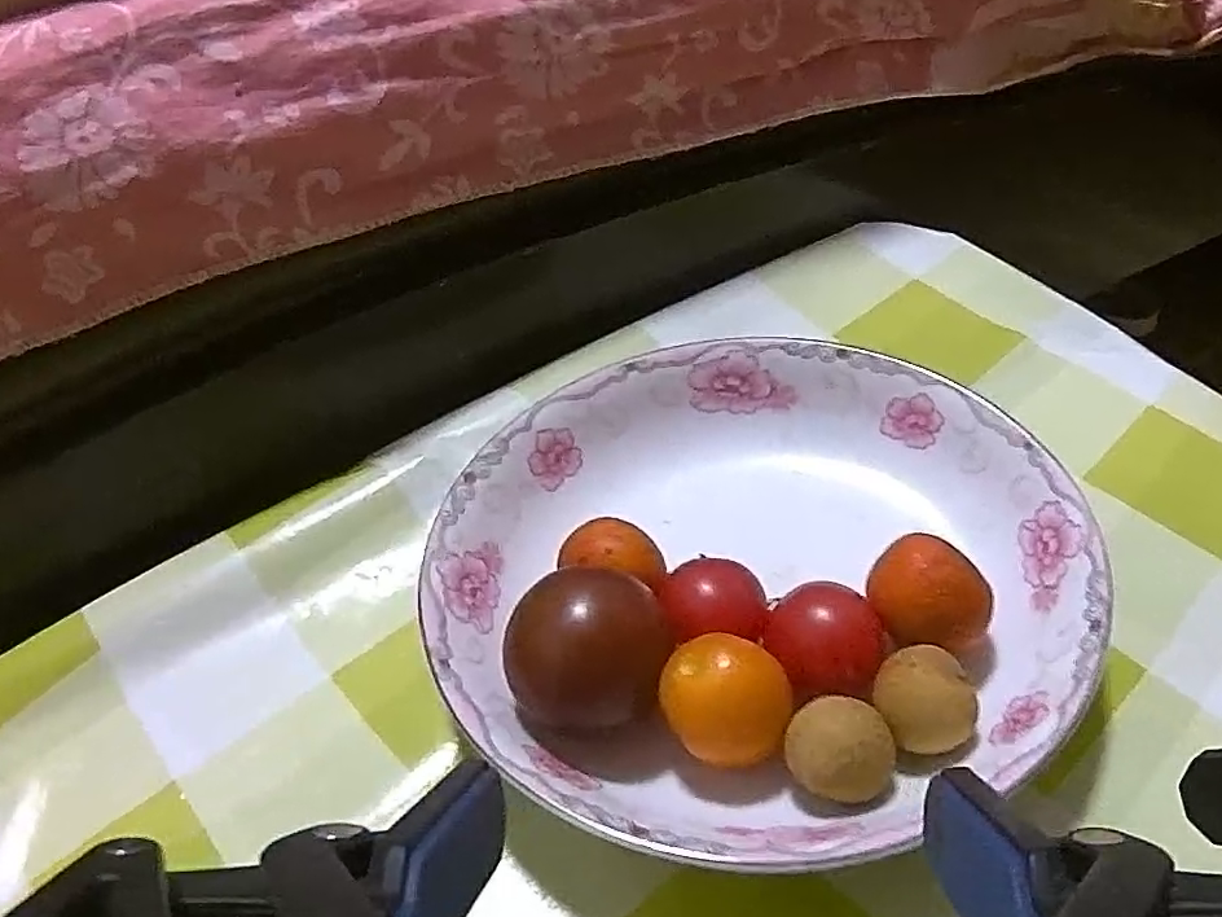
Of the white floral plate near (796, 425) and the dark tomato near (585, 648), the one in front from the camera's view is the dark tomato.
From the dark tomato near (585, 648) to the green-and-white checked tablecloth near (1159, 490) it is 20.7cm.
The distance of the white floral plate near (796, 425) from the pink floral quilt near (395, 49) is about 18.3cm.
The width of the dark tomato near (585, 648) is 4.0cm.
